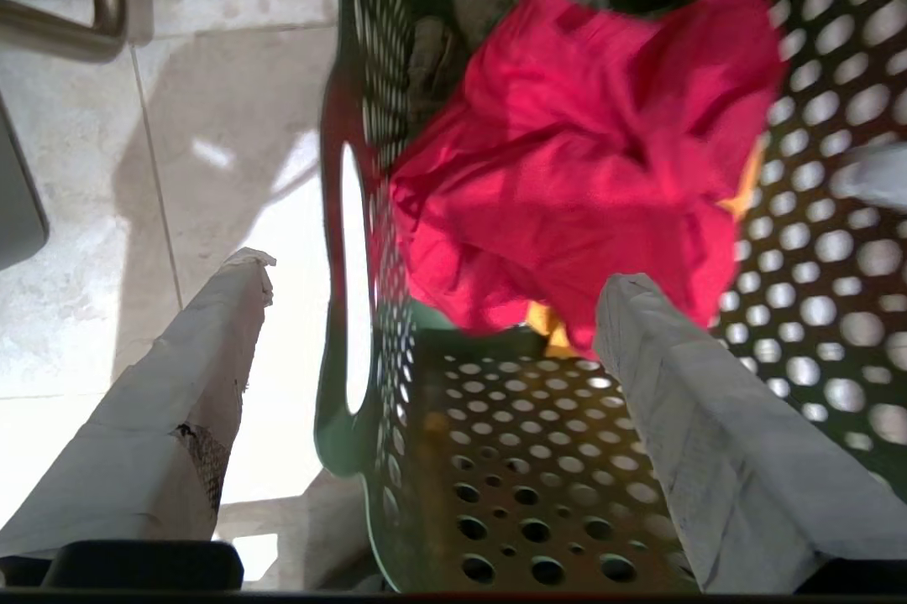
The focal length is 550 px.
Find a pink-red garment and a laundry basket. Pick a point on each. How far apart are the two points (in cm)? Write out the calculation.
Pink-red garment: pixel (565, 174), depth: about 31.3 cm
Laundry basket: pixel (487, 441), depth: about 39.2 cm
Difference in the image plane: about 17.5 cm
Depth difference = 39.2 - 31.3 = 7.9 cm
Distance = sqrt(difference in the image plane^2 + depth difference^2) = sqrt(17.5^2 + 7.9^2) = 19.2 cm
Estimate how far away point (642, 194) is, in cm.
29.9
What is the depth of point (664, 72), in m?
0.30
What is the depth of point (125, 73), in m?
0.54
